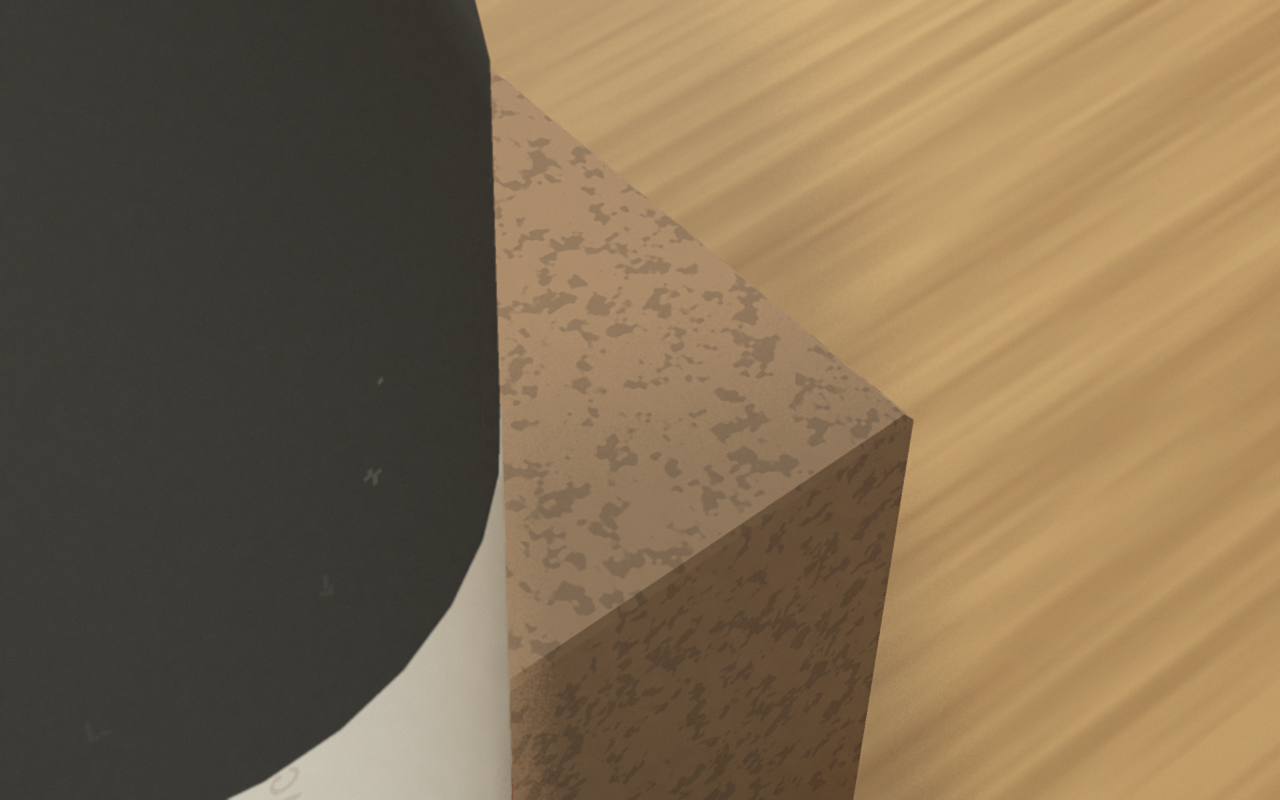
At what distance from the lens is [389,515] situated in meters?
0.168

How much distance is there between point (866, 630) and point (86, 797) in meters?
0.159

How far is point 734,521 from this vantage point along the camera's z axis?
0.898 ft

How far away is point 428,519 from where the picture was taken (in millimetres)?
175

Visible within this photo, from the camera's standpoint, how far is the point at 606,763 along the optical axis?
285 mm

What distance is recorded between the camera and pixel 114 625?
0.155 meters

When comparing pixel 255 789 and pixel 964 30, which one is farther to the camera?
pixel 964 30

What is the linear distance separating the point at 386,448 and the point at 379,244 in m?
0.016

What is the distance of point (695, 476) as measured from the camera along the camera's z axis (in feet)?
0.911

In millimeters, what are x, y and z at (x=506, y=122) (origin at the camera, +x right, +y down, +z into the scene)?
(-17, -35, 315)

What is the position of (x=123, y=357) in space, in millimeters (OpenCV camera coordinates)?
(-29, -2, 144)

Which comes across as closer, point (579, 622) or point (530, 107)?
point (579, 622)

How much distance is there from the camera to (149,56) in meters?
0.139

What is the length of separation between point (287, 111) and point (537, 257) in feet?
0.502

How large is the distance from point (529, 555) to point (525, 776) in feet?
0.080

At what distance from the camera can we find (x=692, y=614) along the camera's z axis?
27.7 centimetres

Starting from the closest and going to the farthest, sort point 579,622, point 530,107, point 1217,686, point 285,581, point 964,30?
point 285,581 → point 579,622 → point 530,107 → point 1217,686 → point 964,30

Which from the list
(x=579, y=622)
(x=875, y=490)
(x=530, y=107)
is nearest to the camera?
(x=579, y=622)

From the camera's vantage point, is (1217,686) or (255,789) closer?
(255,789)

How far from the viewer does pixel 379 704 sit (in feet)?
0.594

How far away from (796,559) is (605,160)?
6.40 inches

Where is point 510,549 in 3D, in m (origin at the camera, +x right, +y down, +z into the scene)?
(-0.014, 0.016, 0.270)

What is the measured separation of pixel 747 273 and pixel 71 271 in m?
0.283
